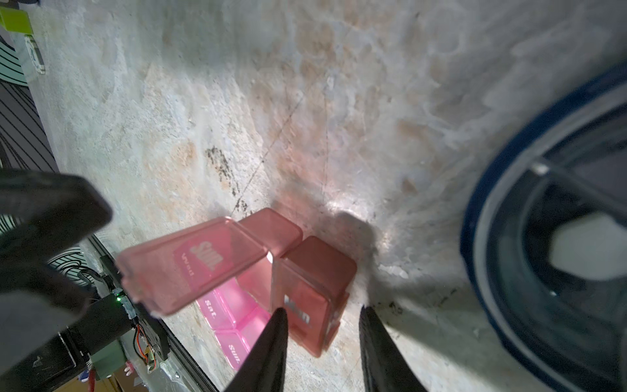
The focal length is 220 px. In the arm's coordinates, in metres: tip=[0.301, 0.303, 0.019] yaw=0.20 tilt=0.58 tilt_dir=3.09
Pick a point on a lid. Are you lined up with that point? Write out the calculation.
Lid: pixel (175, 267)
Going straight down, the gripper lands at: (320, 319)
Offset right in the image ≈ -0.041 m
Offset up in the image ≈ 0.030 m
Image right, in the arm's axes = (cos(yaw), sin(yaw)) = (cos(0.20), sin(0.20)) = (0.980, 0.199)
Image up, in the arm's axes = (-sin(yaw), cos(yaw)) = (-0.199, 0.980)
Move = offset right × image right + offset up × image up = -0.041 × (0.980, 0.199) + 0.030 × (-0.199, 0.980) = (-0.046, 0.021) m
Goal = tip + move = (0.301, 0.303) + (-0.046, 0.021) = (0.255, 0.324) m
Distance to move = √((-0.046)² + 0.021²) = 0.051 m
Lined up (within 0.02 m)? 0.051 ≥ 0.02, so no
